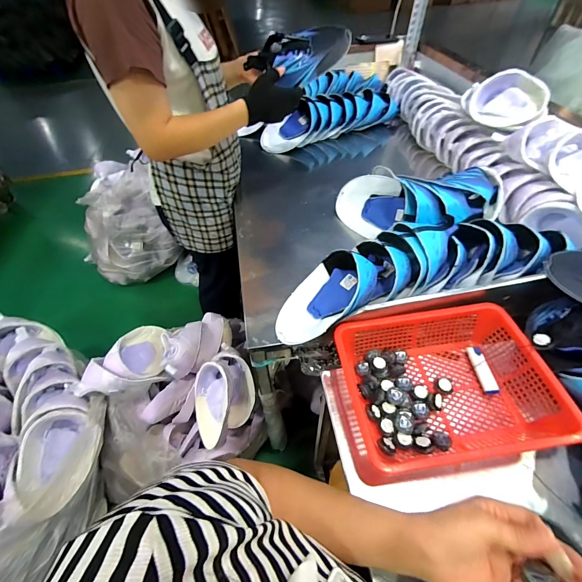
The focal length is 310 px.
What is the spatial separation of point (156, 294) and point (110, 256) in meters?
0.29

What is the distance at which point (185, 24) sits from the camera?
623mm

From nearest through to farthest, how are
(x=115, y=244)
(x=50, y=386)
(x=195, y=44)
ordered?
(x=195, y=44)
(x=50, y=386)
(x=115, y=244)

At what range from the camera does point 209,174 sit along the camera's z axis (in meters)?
0.78

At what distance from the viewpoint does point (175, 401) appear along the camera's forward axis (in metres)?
0.82

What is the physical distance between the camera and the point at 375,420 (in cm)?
49.3

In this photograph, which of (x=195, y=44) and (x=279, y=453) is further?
(x=279, y=453)

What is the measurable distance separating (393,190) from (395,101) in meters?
0.66

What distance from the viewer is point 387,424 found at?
49.0 centimetres

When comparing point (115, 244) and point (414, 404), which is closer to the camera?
point (414, 404)

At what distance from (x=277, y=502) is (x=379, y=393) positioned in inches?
9.50

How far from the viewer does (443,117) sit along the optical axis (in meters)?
0.94

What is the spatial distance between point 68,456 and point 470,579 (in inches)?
28.55

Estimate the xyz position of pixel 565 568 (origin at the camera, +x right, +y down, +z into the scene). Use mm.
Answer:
(235, 237, 278)

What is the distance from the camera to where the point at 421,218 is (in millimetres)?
667

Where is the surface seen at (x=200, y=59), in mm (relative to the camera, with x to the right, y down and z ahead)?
(-197, -503, 660)

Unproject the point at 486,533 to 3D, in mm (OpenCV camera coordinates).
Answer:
(181, 225, 298)

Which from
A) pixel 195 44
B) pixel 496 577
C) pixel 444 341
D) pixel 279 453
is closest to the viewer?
pixel 496 577

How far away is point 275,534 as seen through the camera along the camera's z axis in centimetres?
24.3

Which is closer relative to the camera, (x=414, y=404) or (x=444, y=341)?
(x=414, y=404)

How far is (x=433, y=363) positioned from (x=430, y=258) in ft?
0.62

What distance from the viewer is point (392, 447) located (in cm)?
46.4

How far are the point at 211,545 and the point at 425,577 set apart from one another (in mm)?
241
